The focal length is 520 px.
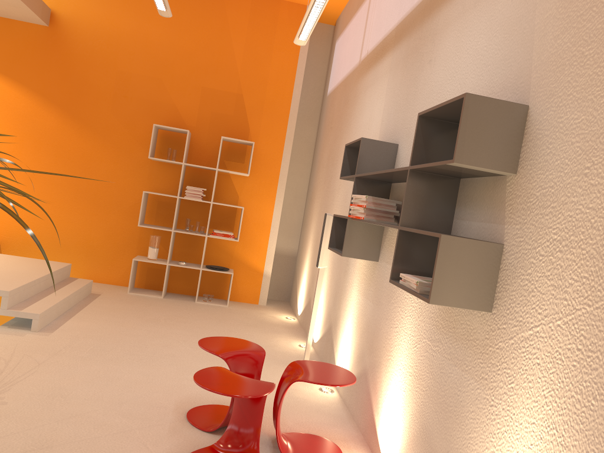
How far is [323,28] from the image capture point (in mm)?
7138

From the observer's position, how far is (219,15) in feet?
21.2

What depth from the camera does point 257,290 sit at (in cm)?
673

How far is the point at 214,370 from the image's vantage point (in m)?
2.64

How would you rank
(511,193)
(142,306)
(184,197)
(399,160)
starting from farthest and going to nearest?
(184,197) > (142,306) > (399,160) > (511,193)

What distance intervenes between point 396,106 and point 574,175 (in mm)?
2125

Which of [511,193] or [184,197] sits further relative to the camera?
[184,197]

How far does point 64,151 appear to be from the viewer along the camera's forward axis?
6.30m

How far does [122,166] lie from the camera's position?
21.0ft

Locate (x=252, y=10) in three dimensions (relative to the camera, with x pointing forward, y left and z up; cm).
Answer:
(651, 62, 269)

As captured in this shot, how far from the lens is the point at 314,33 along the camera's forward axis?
23.4ft

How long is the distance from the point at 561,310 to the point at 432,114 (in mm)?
1064

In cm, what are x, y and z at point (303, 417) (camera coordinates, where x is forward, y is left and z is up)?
(337, -1, -123)

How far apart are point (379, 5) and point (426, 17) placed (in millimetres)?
1471

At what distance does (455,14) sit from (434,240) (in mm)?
1291

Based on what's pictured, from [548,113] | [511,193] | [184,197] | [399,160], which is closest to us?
[548,113]

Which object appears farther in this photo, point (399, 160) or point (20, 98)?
point (20, 98)

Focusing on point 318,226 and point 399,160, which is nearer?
point 399,160

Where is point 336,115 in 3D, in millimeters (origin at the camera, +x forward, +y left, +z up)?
(5842, -385, 1235)

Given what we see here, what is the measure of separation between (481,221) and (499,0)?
1.01 metres

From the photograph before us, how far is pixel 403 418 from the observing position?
8.71ft

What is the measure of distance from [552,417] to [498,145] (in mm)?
948

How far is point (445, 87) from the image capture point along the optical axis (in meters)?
2.79
